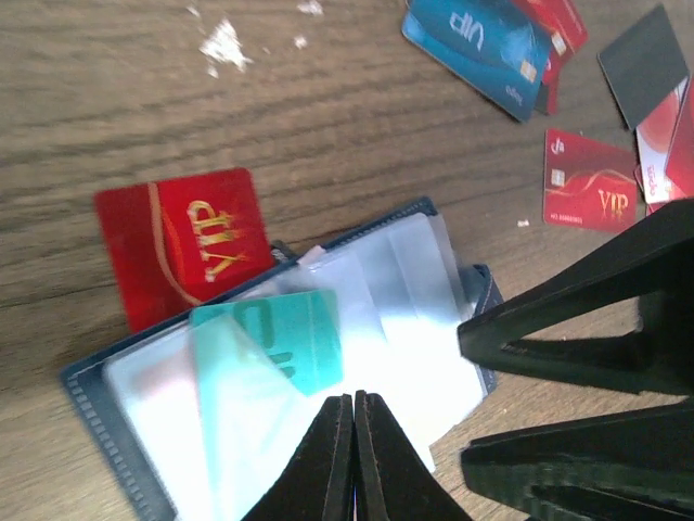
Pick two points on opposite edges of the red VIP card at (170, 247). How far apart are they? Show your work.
True span ≈ 5.4 cm
Edges: (112, 263), (263, 223)
Span in pixels = √((263 − 112)² + (263 − 223)²) = 156 px
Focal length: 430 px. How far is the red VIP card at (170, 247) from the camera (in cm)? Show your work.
Depth = focal length × true span ÷ span in pixels = 430 × 5.4 ÷ 156 = 14.9 cm
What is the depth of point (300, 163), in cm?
17.2
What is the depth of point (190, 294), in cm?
15.2
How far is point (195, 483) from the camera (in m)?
0.14
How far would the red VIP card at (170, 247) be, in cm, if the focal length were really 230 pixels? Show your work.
Depth = focal length × true span ÷ span in pixels = 230 × 5.4 ÷ 156 = 8.0 cm
